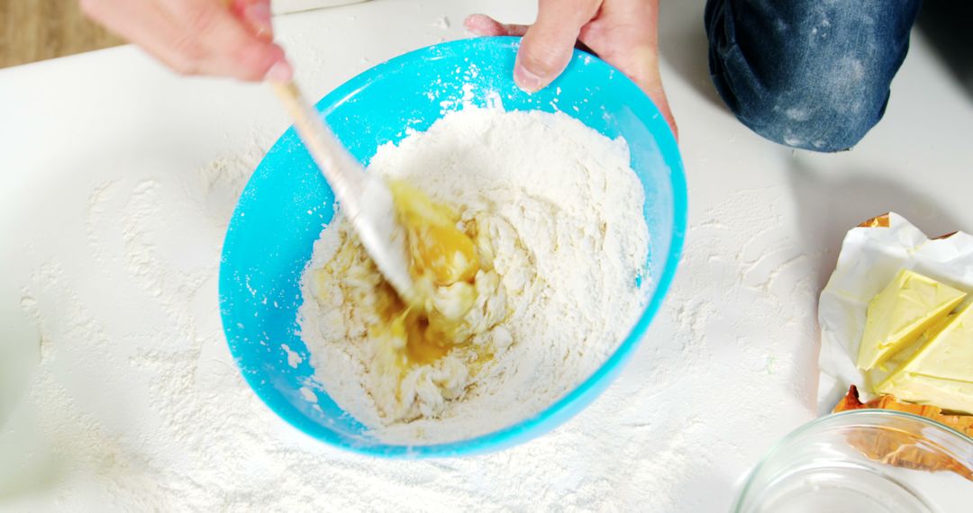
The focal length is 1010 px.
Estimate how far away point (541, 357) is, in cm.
58.5
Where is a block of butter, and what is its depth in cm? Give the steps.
Pixel: (903, 315)
Endpoints: (856, 363), (941, 283)
Apparent size = √((941 − 856)² + (363 − 283)²) = 117 px
Actual size ≈ 7.0 cm
Depth = focal length × actual size / apparent size = 1010 × 7.0 / 117 = 60.4 cm
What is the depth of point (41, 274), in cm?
69.6
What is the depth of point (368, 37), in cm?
78.9
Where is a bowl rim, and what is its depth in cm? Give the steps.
Pixel: (585, 386)
Endpoints: (375, 455), (640, 90)
Apparent size = √((640 − 375)² + (455 − 90)²) = 451 px
Actual size ≈ 23.8 cm
Depth = focal length × actual size / apparent size = 1010 × 23.8 / 451 = 53.3 cm
